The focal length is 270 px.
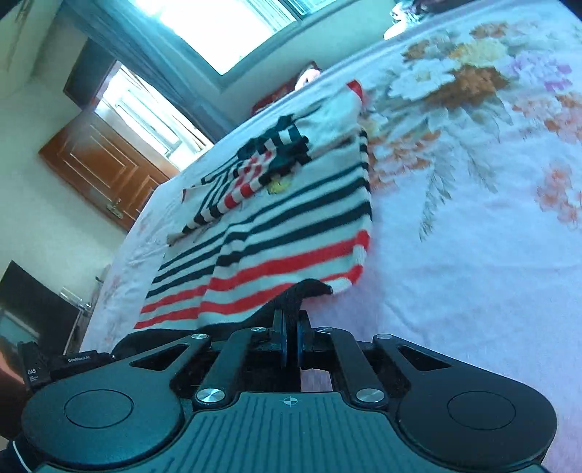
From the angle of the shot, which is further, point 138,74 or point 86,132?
point 86,132

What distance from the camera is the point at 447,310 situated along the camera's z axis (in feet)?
0.490

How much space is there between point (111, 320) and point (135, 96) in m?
4.481

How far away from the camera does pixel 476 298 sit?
14.0cm

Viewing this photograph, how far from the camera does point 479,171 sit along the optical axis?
18.4 cm

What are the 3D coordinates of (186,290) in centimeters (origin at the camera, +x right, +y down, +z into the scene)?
(-15.9, 5.8, 38.8)

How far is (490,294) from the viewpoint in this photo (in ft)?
0.441

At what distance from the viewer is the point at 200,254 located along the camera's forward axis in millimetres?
426

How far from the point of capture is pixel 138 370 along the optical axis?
60mm

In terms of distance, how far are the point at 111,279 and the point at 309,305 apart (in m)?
0.834

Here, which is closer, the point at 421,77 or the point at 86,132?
the point at 421,77

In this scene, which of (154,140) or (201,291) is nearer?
(201,291)

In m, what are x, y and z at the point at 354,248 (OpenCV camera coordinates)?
(0.052, -0.003, 0.221)

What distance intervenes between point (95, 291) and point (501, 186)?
100.06 inches

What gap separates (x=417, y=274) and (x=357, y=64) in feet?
1.909

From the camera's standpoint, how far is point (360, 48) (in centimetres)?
155.1

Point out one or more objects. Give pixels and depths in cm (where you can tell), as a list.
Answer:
- striped sweater (276,233): 31.5 cm
- blown-out window (226,32)

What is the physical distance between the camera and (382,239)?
21.7 centimetres
